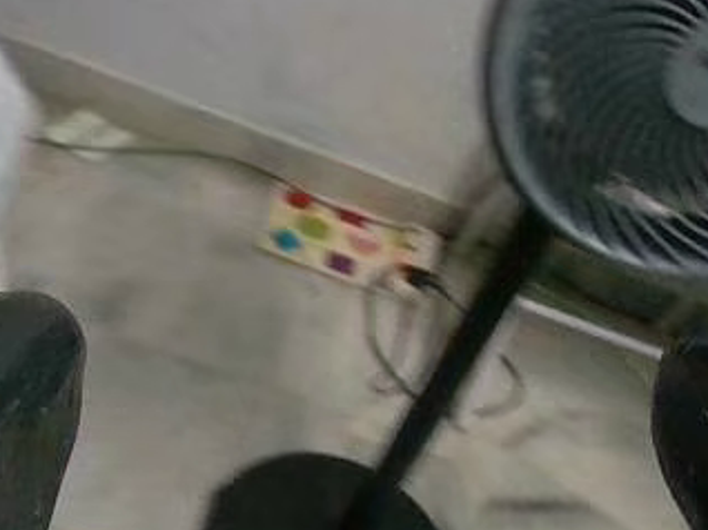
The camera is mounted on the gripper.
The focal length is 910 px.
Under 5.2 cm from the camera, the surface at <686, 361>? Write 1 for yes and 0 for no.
0

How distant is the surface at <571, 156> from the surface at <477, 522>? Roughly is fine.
Approximately 67 cm.

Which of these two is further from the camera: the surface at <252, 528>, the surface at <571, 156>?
The surface at <252, 528> is further away.

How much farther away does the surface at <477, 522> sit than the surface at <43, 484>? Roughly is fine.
Close to 101 cm.

